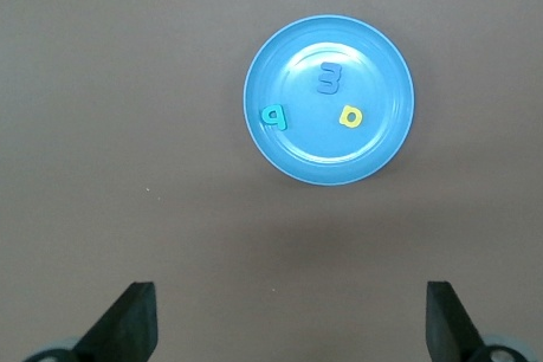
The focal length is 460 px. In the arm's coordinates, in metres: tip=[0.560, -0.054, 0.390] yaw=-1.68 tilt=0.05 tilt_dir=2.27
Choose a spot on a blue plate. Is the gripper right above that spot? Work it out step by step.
Blue plate: pixel (330, 107)
Where the gripper would land: (325, 129)
Error right in the image: about 0.007 m
Error up in the image: about 0.027 m
Image right, in the arm's axes = (cos(yaw), sin(yaw)) = (cos(-1.68), sin(-1.68)) = (-0.109, -0.994)
Image up, in the arm's axes = (-sin(yaw), cos(yaw)) = (0.994, -0.109)
Move = error right * image right + error up * image up = 0.007 * (-0.109, -0.994) + 0.027 * (0.994, -0.109) = (0.026, -0.010) m
Goal = tip + move = (0.560, -0.054) + (0.026, -0.010) = (0.586, -0.064) m
Distance to move = sqrt(0.026^2 + (-0.010)^2) = 0.028 m
Lined up (within 0.02 m)? 0.028 >= 0.02, so no
